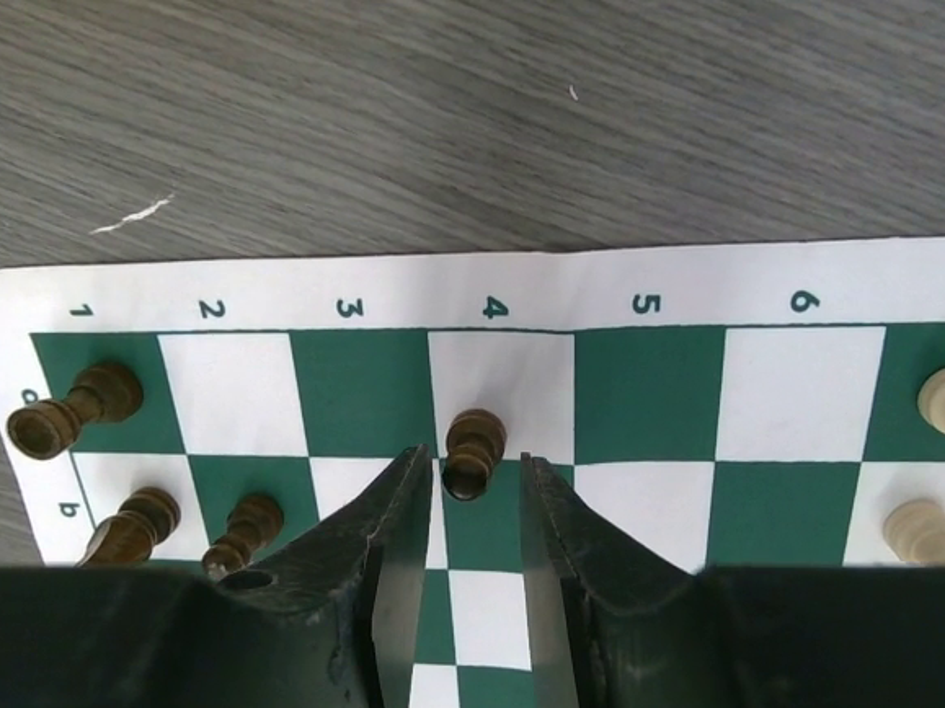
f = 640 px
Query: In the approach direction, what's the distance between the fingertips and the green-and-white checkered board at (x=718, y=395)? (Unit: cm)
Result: Approx. 2 cm.
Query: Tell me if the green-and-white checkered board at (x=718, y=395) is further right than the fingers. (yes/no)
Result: Yes.
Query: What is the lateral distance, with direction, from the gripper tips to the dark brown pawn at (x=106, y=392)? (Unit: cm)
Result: Best guess: 10 cm left.
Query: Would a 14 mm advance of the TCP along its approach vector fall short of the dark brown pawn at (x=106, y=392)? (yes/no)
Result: Yes.
